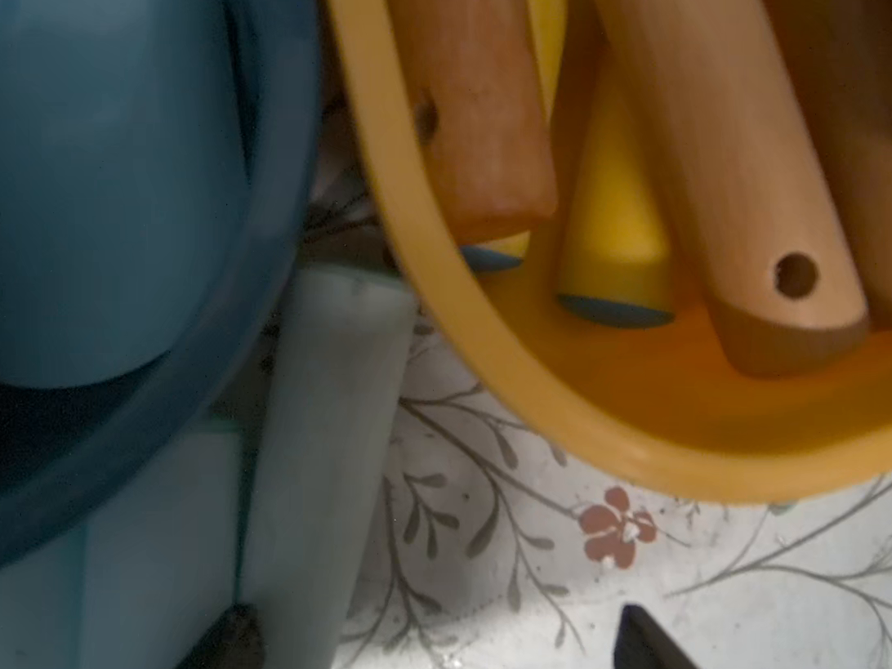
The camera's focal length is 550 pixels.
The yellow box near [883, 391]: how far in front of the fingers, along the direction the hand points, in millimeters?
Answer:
5 mm.
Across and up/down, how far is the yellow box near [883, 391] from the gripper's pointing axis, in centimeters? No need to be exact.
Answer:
Move the gripper 7 cm to the right and 4 cm up.
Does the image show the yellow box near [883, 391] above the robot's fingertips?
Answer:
Yes.
